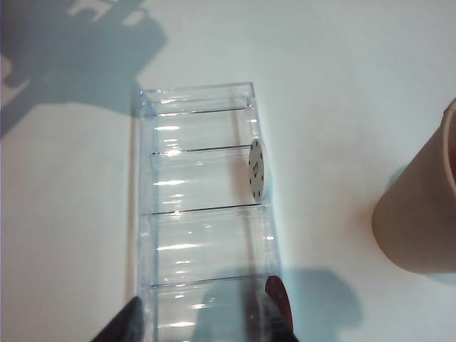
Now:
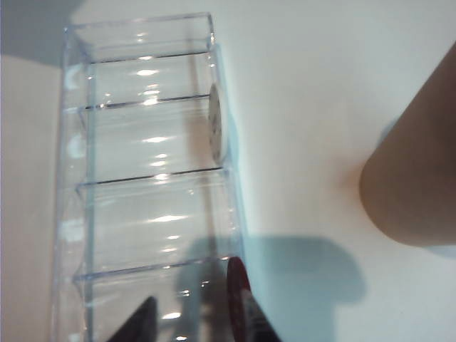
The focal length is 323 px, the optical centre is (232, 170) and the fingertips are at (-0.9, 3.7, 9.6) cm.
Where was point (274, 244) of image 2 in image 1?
[300, 273]
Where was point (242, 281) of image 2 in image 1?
[281, 293]
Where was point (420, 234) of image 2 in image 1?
[420, 264]
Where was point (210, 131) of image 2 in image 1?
[251, 174]
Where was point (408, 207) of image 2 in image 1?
[411, 242]
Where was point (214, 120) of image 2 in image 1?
[255, 165]
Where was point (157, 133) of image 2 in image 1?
[206, 173]
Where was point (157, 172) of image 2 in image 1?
[208, 205]
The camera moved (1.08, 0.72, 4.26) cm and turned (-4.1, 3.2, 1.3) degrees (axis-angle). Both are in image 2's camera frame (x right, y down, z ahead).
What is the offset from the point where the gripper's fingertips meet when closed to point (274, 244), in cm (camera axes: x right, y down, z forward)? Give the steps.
Same point in image 1: (300, 273)
Lens distortion: small
Corrected for the turn = (300, 273) rotated by (4.1, -3.2, -1.3) degrees = (282, 246)
Parallax in x = 282 - 274 = 8 px, too small to triangulate
Estimated depth ≈ 15.3 cm
Right of the camera = (x - centre x) * depth / focal length = (274 - 232) * 15.3 / 323 = 2.0 cm
Down from the camera = (y - centre y) * depth / focal length = (244 - 170) * 15.3 / 323 = 3.5 cm
From the fingertips = (right, down, depth) - fingertips = (2.0, 3.5, 15.3) - (-0.9, 3.7, 9.6) = (2.9, -0.2, 5.7) cm
Would the fingertips close on that exact spot? no
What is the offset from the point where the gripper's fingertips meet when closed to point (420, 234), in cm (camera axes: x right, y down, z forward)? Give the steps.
Same point in image 1: (420, 264)
Lens distortion: small
Corrected for the turn = (420, 264) rotated by (4.1, -3.2, -1.3) degrees = (395, 233)
Parallax in x = 395 - 420 = -25 px
Pixels from centre = 395 - 232 = 163 px
Depth = (focal length * move right - pixels from centre * move ahead) / parallax = (323 * 1.08 - 163 * 4.26) / (-25) = (348.84 - 694.38) / (-25) = -345.54 / (-25) = 13.8 cm
Right of the camera = (x - centre x) * depth / focal length = (420 - 232) * 13.8 / 323 = 8.0 cm
Down from the camera = (y - centre y) * depth / focal length = (234 - 170) * 13.8 / 323 = 2.7 cm
From the fingertips = (right, down, depth) - fingertips = (8.0, 2.7, 13.8) - (-0.9, 3.7, 9.6) = (8.9, -1.0, 4.2) cm
Would the fingertips close on that exact spot? no
